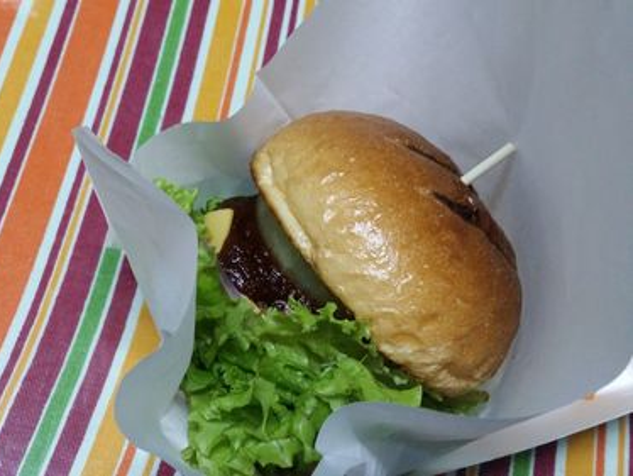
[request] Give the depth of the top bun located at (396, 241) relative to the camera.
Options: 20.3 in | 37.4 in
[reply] 20.3 in
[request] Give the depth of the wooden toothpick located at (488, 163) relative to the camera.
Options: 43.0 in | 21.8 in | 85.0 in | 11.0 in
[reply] 21.8 in
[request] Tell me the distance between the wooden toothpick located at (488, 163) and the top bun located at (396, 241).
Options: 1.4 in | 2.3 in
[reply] 2.3 in
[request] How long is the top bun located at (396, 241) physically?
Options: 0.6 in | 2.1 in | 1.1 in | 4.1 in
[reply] 4.1 in
